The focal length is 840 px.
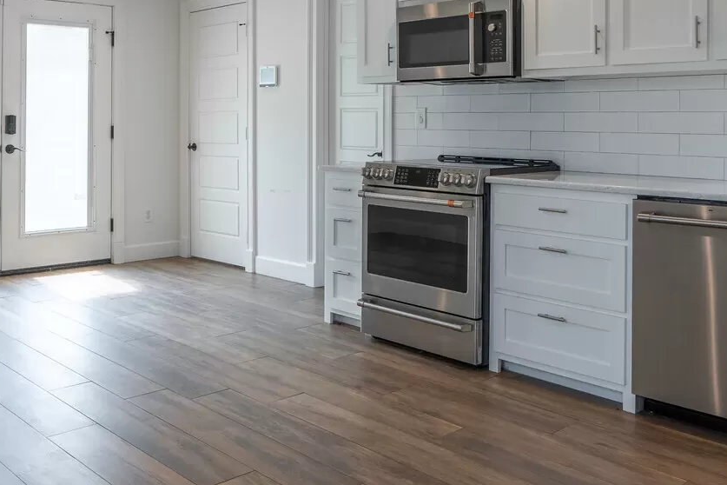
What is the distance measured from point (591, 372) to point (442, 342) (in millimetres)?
791

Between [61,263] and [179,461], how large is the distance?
3924 millimetres

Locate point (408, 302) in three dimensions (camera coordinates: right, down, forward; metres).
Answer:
(0.22, 0.29, 4.37)

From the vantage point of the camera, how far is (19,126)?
6.07 meters

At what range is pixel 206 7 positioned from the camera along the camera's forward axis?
6632 mm

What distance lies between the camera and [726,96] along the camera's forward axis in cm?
366

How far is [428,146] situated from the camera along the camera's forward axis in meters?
5.09

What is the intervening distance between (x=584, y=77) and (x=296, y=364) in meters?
1.94

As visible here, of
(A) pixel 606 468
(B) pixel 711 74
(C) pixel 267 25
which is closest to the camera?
(A) pixel 606 468

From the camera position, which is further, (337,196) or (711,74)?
(337,196)

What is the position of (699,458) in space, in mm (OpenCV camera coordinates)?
(1167, 730, 3114)

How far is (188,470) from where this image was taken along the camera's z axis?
2925mm

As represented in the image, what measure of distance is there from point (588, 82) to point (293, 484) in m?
2.48

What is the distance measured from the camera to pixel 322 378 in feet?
12.9

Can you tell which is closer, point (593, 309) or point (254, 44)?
point (593, 309)

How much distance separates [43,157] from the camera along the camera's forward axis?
247 inches

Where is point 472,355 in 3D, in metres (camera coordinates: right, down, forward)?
(0.50, 0.51, 4.09)

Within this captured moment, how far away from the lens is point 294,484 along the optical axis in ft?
9.31

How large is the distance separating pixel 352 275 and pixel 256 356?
0.86 meters

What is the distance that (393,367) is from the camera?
413 cm

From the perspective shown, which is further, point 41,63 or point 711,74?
point 41,63

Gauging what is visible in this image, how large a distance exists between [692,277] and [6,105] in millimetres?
4849

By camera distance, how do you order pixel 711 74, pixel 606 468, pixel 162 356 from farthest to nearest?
pixel 162 356, pixel 711 74, pixel 606 468
